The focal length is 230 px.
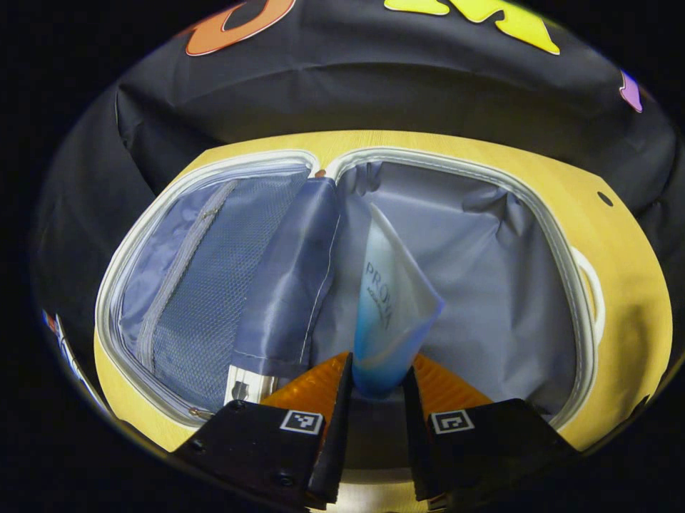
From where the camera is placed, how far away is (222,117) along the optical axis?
328 millimetres

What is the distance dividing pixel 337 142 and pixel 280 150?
0.562 feet

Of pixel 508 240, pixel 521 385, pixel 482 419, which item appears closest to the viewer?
pixel 482 419

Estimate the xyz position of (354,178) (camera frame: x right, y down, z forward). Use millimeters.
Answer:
(9, -85, 206)

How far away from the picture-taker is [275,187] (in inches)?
8.04

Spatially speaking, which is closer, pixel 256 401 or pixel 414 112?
pixel 256 401

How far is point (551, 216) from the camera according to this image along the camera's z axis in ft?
0.442

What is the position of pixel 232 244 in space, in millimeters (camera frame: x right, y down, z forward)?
(-90, -11, 169)

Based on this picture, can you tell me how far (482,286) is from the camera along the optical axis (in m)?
0.173

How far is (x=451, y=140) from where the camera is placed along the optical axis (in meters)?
0.335

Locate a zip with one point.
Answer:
(178, 268)

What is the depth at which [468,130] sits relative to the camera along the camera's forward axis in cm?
31.8

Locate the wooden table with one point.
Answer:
(641, 313)

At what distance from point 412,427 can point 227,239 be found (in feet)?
0.614

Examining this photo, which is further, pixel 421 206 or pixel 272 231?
pixel 421 206

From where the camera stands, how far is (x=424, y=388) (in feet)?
0.275

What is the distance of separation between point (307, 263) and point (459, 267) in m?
0.139

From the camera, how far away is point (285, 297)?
0.115m

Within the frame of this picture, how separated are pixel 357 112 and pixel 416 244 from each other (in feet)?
1.011
